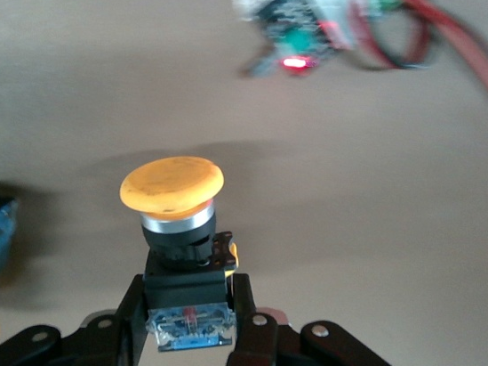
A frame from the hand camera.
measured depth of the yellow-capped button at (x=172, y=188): 124 mm
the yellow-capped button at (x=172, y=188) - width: 37 mm
